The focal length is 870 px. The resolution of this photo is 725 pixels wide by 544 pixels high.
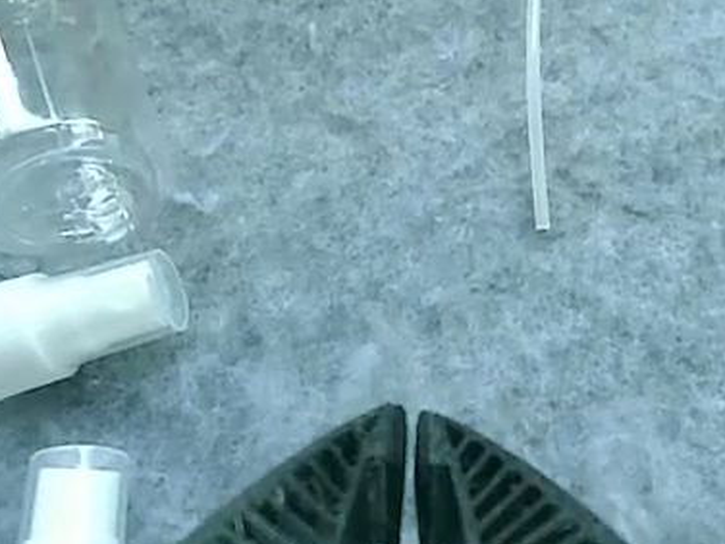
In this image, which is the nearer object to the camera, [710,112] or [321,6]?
[710,112]

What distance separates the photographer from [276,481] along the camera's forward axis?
0.110 metres

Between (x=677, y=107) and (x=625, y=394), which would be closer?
(x=625, y=394)

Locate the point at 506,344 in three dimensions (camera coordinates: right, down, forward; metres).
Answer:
(0.028, 0.014, 0.169)

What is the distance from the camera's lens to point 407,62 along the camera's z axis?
20.2cm

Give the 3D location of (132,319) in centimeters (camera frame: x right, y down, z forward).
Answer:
(-4.4, 0.9, 17.5)

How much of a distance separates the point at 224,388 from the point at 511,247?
0.211 ft

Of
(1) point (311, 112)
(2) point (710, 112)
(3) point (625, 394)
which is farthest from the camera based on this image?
(1) point (311, 112)

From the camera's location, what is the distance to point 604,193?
178 millimetres

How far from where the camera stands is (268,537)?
0.100 meters

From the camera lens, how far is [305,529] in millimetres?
103

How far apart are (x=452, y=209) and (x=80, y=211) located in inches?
2.96

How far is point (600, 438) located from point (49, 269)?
0.387ft

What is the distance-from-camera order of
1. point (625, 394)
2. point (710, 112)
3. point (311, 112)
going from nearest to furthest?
point (625, 394)
point (710, 112)
point (311, 112)

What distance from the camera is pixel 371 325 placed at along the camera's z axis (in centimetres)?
17.7

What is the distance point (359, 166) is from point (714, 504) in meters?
0.100

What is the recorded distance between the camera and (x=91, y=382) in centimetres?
18.5

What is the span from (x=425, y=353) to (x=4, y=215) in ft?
0.280

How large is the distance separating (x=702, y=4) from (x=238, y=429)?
0.454 ft

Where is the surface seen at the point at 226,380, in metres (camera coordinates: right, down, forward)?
(-0.027, 0.022, 0.179)

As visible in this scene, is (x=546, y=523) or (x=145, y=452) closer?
(x=546, y=523)

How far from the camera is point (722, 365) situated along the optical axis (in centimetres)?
15.8

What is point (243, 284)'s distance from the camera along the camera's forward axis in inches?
7.37
